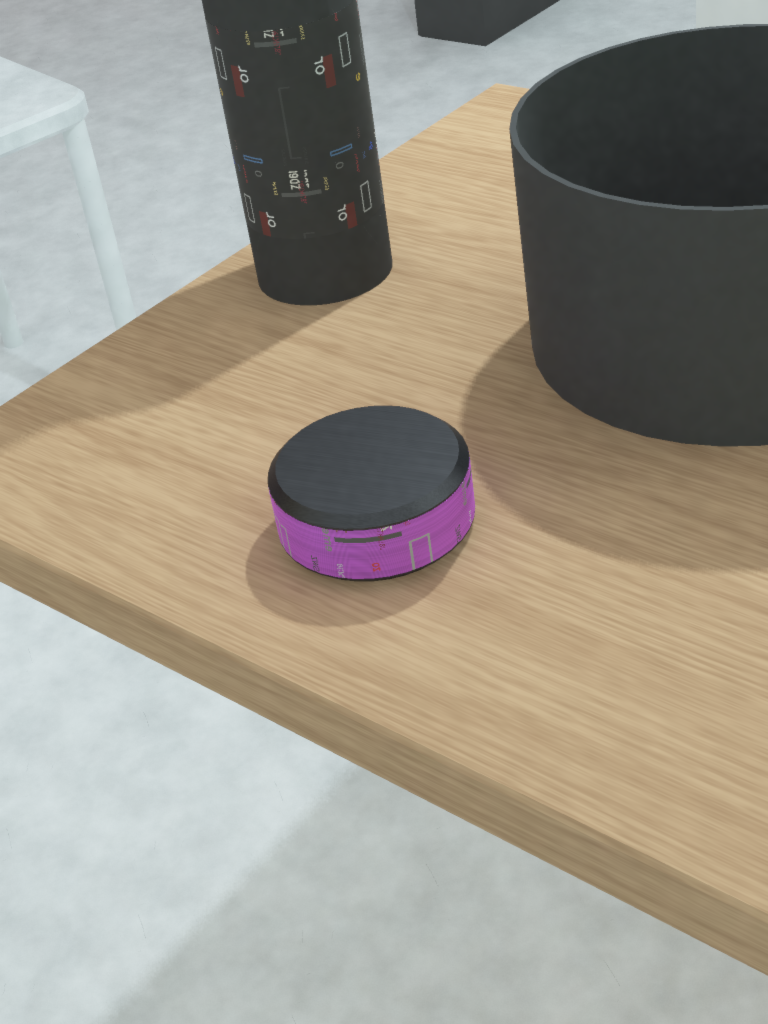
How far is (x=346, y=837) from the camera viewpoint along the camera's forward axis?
4.341 ft

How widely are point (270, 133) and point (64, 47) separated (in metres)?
2.640

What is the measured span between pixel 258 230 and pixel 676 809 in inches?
16.28

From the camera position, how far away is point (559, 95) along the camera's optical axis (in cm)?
70.5

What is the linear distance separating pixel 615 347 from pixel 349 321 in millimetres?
181

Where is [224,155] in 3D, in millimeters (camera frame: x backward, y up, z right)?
(-2583, 633, -283)

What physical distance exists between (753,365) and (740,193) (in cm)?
19.3

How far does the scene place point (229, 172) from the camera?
8.274ft

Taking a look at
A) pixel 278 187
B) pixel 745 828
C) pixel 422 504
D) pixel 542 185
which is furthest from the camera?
pixel 278 187

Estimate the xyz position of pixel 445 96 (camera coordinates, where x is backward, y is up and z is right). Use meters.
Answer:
(-2.670, 0.763, 0.113)

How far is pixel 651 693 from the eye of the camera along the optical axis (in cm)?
52.6

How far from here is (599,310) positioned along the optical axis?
0.625 meters

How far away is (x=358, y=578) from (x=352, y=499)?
0.033 m

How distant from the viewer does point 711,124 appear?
746mm

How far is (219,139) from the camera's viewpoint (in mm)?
2643

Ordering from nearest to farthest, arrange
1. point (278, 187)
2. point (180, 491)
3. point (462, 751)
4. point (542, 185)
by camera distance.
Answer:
1. point (462, 751)
2. point (542, 185)
3. point (180, 491)
4. point (278, 187)

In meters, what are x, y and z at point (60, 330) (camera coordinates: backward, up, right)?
(-2.148, 0.268, -0.478)

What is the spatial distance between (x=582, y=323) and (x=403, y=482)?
118mm

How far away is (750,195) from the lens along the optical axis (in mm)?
765

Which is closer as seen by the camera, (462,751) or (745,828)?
(745,828)

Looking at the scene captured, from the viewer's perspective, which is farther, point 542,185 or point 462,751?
point 542,185

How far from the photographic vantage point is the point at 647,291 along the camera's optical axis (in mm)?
602
